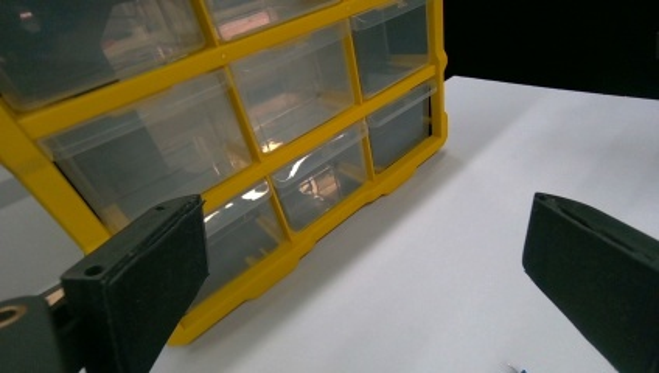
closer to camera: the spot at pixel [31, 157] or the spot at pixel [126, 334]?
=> The spot at pixel [126, 334]
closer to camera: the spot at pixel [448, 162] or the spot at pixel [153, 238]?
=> The spot at pixel [153, 238]
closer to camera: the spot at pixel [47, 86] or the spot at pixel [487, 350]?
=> The spot at pixel [47, 86]
